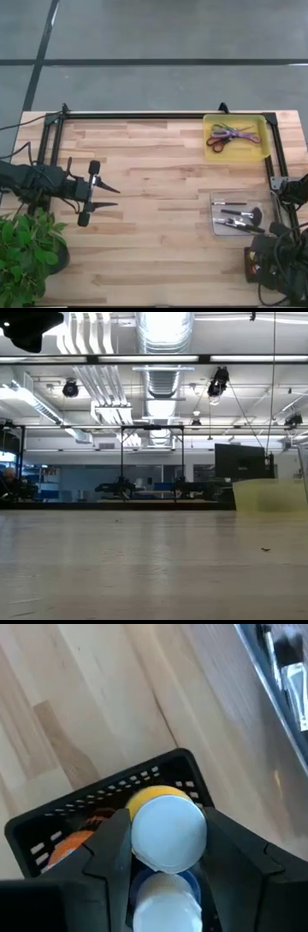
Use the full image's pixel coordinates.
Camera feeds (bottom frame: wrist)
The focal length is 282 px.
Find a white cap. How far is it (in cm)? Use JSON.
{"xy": [167, 832], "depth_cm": 9.7}
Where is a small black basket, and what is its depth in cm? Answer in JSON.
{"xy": [58, 825], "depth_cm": 19.2}
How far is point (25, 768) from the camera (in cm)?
20.9
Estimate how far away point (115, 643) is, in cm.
20.3
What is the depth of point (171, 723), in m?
0.205
